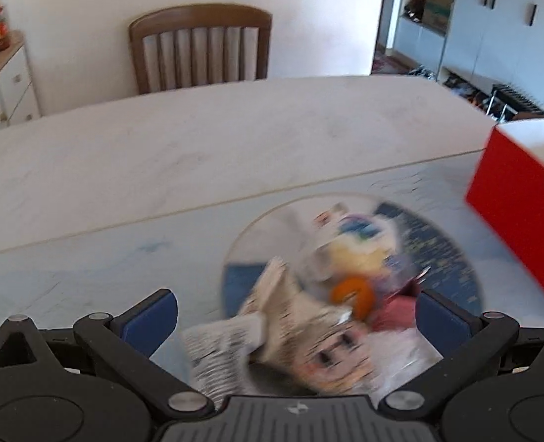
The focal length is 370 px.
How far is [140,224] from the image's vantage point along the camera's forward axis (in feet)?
1.22

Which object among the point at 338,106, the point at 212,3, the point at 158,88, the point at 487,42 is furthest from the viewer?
the point at 487,42

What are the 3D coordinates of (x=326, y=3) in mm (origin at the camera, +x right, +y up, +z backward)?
(190, 789, -1172)

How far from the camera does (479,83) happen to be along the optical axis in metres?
2.16

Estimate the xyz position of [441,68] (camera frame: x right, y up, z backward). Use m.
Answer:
(1.300, 1.173, -2.476)

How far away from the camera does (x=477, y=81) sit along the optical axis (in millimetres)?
2167

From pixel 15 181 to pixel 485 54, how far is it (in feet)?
8.60

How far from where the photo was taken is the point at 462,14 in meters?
2.08

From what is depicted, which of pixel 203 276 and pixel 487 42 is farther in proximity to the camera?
pixel 487 42

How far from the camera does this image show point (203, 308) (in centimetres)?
30.5

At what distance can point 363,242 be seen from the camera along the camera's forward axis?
1.003ft

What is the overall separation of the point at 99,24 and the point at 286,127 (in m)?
0.88

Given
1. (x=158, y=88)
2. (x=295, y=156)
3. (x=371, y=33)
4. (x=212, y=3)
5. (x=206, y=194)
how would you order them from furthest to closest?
(x=371, y=33), (x=158, y=88), (x=212, y=3), (x=295, y=156), (x=206, y=194)

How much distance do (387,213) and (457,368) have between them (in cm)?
34.4

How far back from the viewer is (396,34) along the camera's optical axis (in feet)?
9.31

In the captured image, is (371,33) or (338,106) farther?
(371,33)

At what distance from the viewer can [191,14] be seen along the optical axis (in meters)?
1.00

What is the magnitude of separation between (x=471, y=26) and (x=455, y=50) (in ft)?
0.83

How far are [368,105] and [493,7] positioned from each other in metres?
2.12

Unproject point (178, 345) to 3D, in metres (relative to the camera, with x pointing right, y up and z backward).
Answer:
(-0.075, -0.099, -0.279)

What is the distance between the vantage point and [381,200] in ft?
1.35

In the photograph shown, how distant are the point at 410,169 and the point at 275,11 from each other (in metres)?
0.96

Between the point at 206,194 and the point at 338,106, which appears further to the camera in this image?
the point at 338,106
